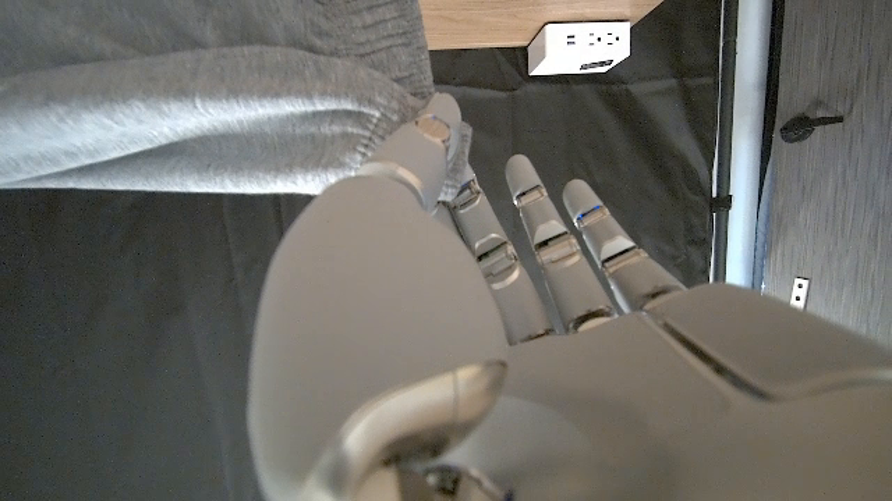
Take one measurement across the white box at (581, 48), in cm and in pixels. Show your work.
Physical size ≈ 15.5 cm
Endpoints: (527, 50), (630, 47)
Size in the image = √((630 − 527)² + (50 − 47)²) = 103 px
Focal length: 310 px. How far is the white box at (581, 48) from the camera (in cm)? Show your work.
Distance from the camera = focal length × physical size ÷ size in the image = 310 × 15.5 ÷ 103 = 46.7 cm
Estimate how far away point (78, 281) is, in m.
0.492
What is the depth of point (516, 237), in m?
0.552
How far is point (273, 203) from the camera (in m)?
0.503
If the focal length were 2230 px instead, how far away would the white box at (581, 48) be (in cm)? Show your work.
Distance from the camera = focal length × physical size ÷ size in the image = 2230 × 15.5 ÷ 103 = 335.6 cm
